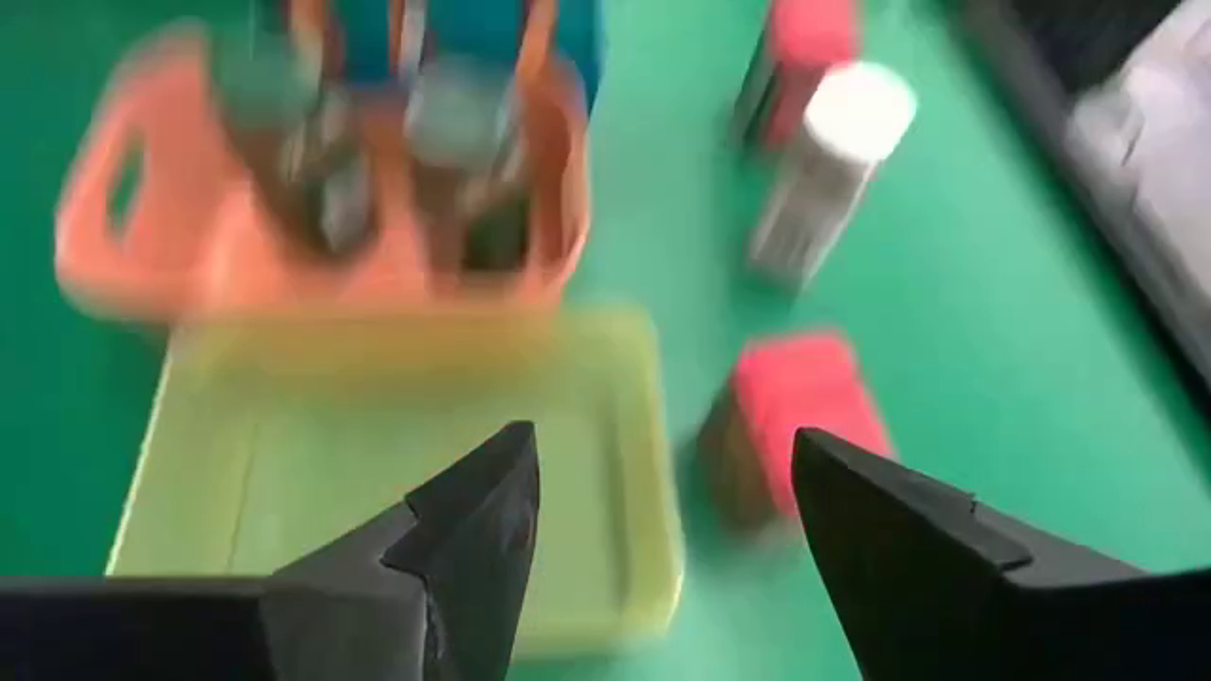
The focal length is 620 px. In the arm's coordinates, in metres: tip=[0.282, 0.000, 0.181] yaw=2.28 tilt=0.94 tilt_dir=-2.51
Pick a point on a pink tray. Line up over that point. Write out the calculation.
Pink tray: pixel (195, 261)
Spot straight below the gripper: (595, 616)
Gap right in the image: about -0.212 m
Gap up in the image: about 0.162 m
Image right, in the arm's axes = (cos(yaw), sin(yaw)) = (cos(2.28), sin(2.28)) = (-0.651, 0.759)
Image up, in the arm's axes = (-sin(yaw), cos(yaw)) = (-0.759, -0.651)
Move = gap right * image right + gap up * image up = -0.212 * (-0.651, 0.759) + 0.162 * (-0.759, -0.651) = (0.015, -0.266) m
Goal = tip + move = (0.282, 0.000) + (0.015, -0.266) = (0.297, -0.266) m
Length of the move = sqrt(0.015^2 + (-0.266)^2) = 0.266 m
Lined up already (within 0.02 m)? 0.266 >= 0.02, so no
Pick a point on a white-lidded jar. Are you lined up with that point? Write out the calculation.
White-lidded jar: pixel (859, 112)
Spot straight below the gripper: (595, 616)
Gap right in the image: about 0.110 m
Gap up in the image: about 0.198 m
Image right, in the arm's axes = (cos(yaw), sin(yaw)) = (cos(2.28), sin(2.28)) = (-0.651, 0.759)
Image up, in the arm's axes = (-sin(yaw), cos(yaw)) = (-0.759, -0.651)
Move = gap right * image right + gap up * image up = 0.110 * (-0.651, 0.759) + 0.198 * (-0.759, -0.651) = (-0.222, -0.045) m
Goal = tip + move = (0.282, 0.000) + (-0.222, -0.045) = (0.060, -0.045) m
Length of the move = sqrt((-0.222)^2 + (-0.045)^2) = 0.227 m
Lined up (within 0.02 m)? 0.227 >= 0.02, so no
